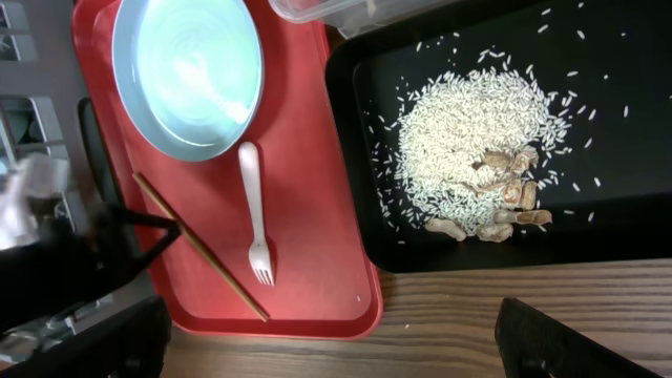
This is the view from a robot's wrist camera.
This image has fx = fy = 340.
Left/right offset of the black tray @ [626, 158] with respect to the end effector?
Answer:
Right by 20.3 centimetres
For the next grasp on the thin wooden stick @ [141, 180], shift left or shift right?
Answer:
Left
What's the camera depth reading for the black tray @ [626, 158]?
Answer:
23.4 centimetres
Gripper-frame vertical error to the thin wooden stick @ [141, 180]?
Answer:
Down by 9.0 centimetres
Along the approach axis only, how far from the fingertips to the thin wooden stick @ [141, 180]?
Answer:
30.4 centimetres
